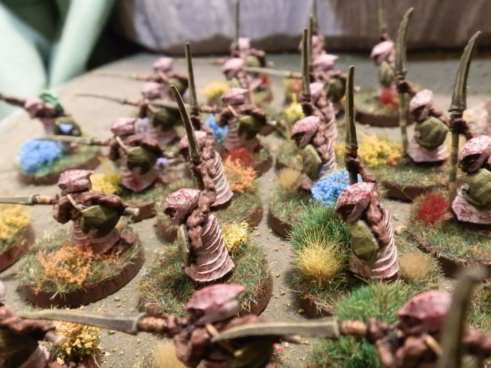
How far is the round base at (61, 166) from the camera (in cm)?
14.5
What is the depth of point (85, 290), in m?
0.098
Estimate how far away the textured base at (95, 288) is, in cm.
10.0
